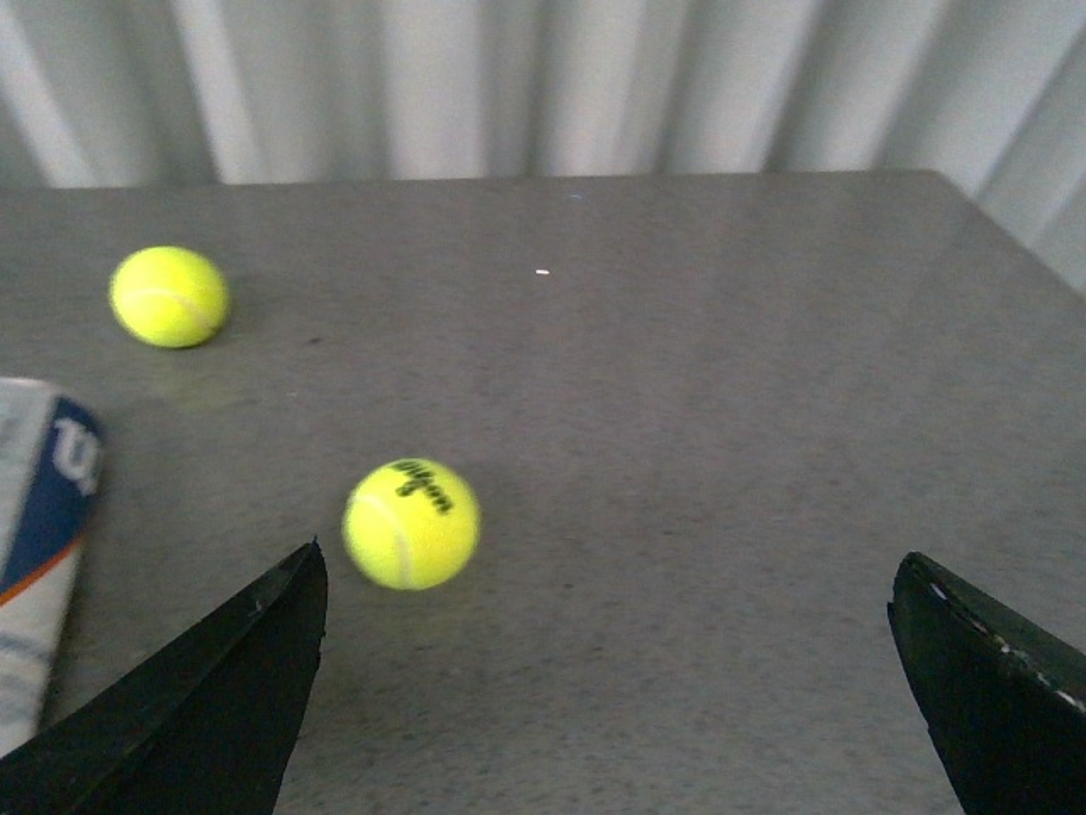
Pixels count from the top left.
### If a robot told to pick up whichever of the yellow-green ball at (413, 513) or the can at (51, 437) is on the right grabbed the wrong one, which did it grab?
the can

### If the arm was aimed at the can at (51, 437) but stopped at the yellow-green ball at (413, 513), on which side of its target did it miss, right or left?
right

